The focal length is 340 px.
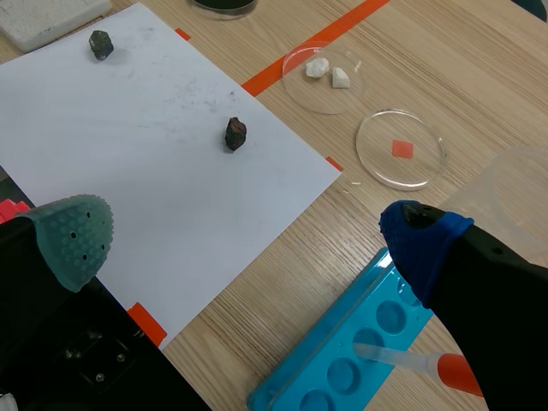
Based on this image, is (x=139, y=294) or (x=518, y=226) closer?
(x=139, y=294)

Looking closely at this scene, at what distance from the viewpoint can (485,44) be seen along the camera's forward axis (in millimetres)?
415

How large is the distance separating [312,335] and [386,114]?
235 mm

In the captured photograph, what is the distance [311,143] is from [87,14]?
271 millimetres

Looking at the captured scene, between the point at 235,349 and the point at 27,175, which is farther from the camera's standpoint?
the point at 27,175

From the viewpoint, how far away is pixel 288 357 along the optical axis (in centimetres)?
24.2

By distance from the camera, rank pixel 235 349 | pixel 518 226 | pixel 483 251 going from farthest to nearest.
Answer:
pixel 518 226 > pixel 235 349 > pixel 483 251

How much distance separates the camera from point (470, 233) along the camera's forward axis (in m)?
0.081

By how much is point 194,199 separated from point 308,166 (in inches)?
4.27

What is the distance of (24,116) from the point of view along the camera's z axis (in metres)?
0.301

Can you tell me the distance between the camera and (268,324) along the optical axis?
10.18 inches

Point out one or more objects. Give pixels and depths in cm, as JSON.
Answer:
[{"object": "dropper", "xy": [419, 364], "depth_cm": 17.8}, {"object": "blue tube rack", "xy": [342, 360], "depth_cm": 22.4}]

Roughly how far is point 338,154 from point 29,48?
32.2 cm

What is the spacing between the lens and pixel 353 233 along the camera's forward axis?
0.296 metres

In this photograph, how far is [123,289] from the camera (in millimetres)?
255

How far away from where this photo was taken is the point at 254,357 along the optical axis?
248 mm

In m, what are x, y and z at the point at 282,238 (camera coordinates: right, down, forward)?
(0.003, 0.030, 0.286)

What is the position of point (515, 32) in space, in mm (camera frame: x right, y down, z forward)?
(307, -224, 431)
